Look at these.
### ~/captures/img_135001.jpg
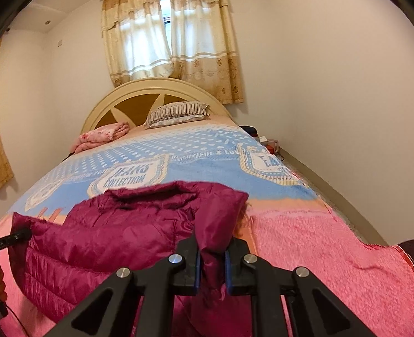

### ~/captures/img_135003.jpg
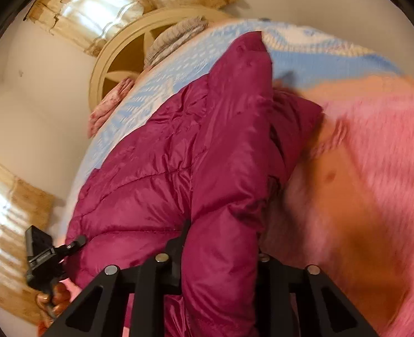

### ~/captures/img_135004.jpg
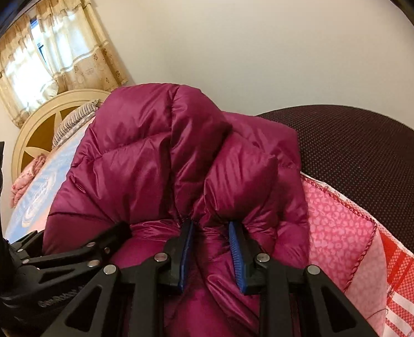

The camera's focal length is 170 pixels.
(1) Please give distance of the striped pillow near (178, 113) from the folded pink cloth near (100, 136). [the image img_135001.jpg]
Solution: roughly 71.3 cm
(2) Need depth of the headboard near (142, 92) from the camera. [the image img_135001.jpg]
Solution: roughly 159.0 cm
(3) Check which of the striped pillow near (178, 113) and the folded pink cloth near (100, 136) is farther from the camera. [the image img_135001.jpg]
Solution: the striped pillow
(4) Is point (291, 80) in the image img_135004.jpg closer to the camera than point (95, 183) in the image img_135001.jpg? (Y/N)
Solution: N
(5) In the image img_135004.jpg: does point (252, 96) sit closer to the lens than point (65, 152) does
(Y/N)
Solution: N
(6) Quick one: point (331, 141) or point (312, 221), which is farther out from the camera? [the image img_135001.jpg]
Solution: point (331, 141)
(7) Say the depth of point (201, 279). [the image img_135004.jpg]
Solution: roughly 8.5 cm
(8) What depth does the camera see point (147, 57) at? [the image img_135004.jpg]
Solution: roughly 155.9 cm
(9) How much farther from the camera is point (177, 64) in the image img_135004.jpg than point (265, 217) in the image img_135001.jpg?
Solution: 119.7 cm
